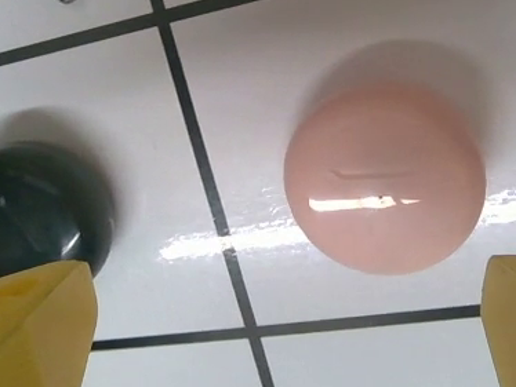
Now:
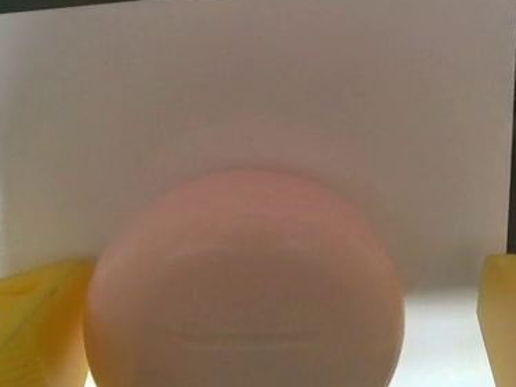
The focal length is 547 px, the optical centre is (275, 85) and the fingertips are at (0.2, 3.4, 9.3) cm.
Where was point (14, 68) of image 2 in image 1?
[238, 39]
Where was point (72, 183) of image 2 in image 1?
[275, 111]
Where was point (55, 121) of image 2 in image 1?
[262, 70]
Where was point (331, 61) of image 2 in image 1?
[420, 10]
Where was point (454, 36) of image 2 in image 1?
out of view
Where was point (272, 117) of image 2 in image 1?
[388, 51]
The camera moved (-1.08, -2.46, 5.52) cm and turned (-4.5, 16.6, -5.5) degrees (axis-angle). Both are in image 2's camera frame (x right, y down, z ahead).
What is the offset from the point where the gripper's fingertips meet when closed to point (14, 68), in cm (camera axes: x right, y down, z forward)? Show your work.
Match in image 1: (238, 39)
Lens distortion: small
Corrected for the turn = (238, 39) rotated by (4.5, -16.6, 5.5) degrees = (77, -21)
Parallax in y = -21 − 68 = -89 px
Pixels from centre = -21 − 85 = -106 px
Depth = (focal length × move down − pixels from centre × move ahead) / parallax = (547 × (-2.46) − (-106) × 5.52) / (-89) = (-1345.62 − (-585.12)) / (-89) = -760.5 / (-89) = 8.5 cm
Right of the camera = (x − centre x) × depth / focal length = (14 − 275) × 8.5 / 547 = -4.1 cm
Down from the camera = (y − centre y) × depth / focal length = (68 − 85) × 8.5 / 547 = -0.3 cm
Offset = (right, down, depth) − fingertips = (-4.1, -0.3, 8.5) − (0.2, 3.4, 9.3) = (-4.3, -3.7, -0.8) cm
Between the fingers? no
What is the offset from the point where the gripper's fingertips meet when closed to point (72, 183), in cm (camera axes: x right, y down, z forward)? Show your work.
Match in image 1: (275, 111)
Lens distortion: small
Corrected for the turn = (275, 111) rotated by (4.5, -16.6, 5.5) degrees = (112, 60)
Parallax in y = 60 − 183 = -123 px
Pixels from centre = 60 − 85 = -25 px
Depth = (focal length × move down − pixels from centre × move ahead) / parallax = (547 × (-2.46) − (-25) × 5.52) / (-123) = (-1345.62 − (-138)) / (-123) = -1207.62 / (-123) = 9.8 cm
Right of the camera = (x − centre x) × depth / focal length = (72 − 275) × 9.8 / 547 = -3.6 cm
Down from the camera = (y − centre y) × depth / focal length = (183 − 85) × 9.8 / 547 = 1.8 cm
Offset = (right, down, depth) − fingertips = (-3.6, 1.8, 9.8) − (0.2, 3.4, 9.3) = (-3.8, -1.6, 0.5) cm
Between the fingers? maybe
